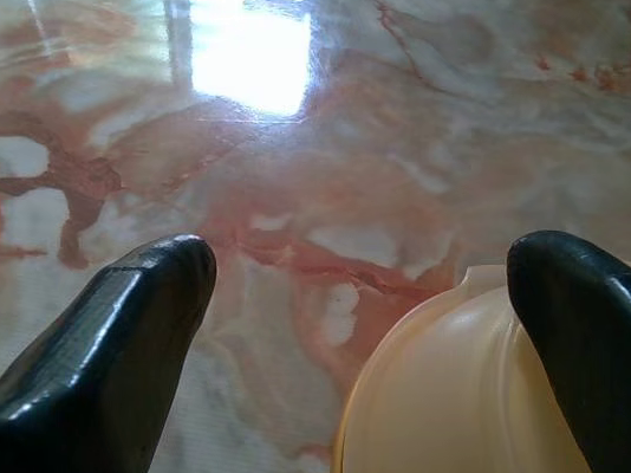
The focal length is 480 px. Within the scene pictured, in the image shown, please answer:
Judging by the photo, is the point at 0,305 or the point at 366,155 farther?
the point at 366,155

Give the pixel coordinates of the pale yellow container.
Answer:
[474, 408]

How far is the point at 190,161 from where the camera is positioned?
19.8 cm

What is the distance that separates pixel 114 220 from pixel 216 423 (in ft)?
0.28

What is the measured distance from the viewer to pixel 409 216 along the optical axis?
197 millimetres

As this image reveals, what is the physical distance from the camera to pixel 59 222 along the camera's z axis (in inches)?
6.73

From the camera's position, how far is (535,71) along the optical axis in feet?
0.94

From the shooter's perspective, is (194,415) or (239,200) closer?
(194,415)

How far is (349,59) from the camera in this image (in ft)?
0.86

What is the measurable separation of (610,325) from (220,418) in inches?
4.16

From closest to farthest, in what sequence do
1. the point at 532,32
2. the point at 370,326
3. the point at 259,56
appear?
the point at 370,326 → the point at 259,56 → the point at 532,32

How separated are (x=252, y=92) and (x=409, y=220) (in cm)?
10.1

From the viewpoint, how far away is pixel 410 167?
21.5 centimetres

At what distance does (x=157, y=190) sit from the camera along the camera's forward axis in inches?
7.33

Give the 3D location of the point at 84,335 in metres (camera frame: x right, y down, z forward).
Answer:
(-0.030, 0.013, 0.062)

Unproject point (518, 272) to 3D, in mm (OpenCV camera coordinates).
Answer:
(43, 8, 101)

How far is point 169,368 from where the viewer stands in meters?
0.08

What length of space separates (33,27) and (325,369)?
0.23m
